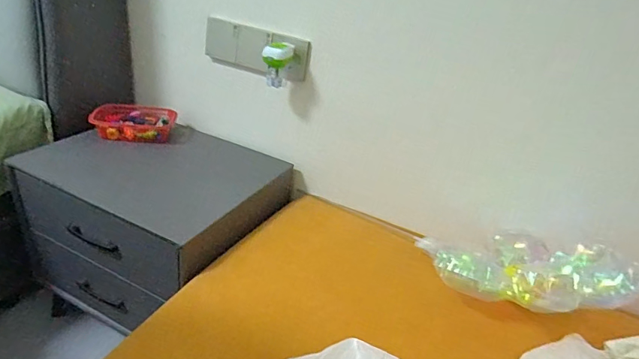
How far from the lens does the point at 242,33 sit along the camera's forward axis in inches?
37.81

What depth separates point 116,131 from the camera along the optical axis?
989 millimetres

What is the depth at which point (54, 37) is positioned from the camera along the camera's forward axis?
0.94 metres

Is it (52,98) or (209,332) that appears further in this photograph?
(52,98)

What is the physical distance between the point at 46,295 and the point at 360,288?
0.82 meters

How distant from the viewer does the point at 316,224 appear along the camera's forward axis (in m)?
0.90

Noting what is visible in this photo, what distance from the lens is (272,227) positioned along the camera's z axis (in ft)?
2.93

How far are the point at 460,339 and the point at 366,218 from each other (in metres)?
0.33

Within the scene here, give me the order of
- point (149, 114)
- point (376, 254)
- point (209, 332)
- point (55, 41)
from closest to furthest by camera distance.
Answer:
point (209, 332)
point (376, 254)
point (55, 41)
point (149, 114)

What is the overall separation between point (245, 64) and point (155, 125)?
0.26 meters

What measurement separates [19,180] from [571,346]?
104.3 cm

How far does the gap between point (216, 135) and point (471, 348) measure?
0.72m

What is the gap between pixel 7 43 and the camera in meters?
1.35

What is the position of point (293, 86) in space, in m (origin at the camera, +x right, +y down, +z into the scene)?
(-0.059, -0.202, 0.977)

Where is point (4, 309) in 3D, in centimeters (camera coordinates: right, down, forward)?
(-74.9, 30.9, 98.7)

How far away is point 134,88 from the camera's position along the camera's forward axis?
1134 millimetres

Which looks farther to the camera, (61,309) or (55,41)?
(61,309)

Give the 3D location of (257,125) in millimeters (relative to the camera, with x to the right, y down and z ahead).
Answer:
(-147, -126, 1029)

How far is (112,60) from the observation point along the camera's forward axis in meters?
1.12

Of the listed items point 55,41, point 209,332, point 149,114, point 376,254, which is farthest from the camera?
point 149,114

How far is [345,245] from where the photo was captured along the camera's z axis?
845mm

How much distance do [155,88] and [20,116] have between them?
0.30 meters

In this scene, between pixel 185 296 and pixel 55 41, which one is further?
pixel 55 41
